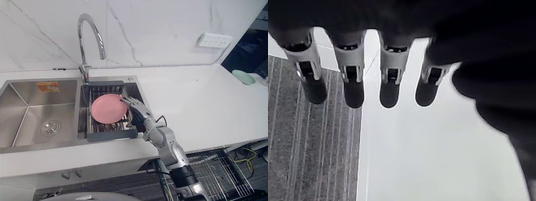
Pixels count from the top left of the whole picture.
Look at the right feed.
Q: distance between pixel (350, 185) and the cabinet door at (436, 190) in centimetres? Return JSON.
Answer: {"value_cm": 33.8}
Please report the distance between the lens and the cabinet door at (436, 190). Use centimetres. Return JSON.
Answer: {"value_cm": 35.5}
Quick sanity check: pixel (344, 153) more than 30 cm out from the camera? Return JSON.
Answer: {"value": true}
Checking: how far is pixel (504, 118) from my camera right now in centimetres? Return JSON.
Answer: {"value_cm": 7.6}
Tell me the distance between the camera and pixel (305, 8). Use centimetres. Return JSON.
Answer: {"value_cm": 7.4}
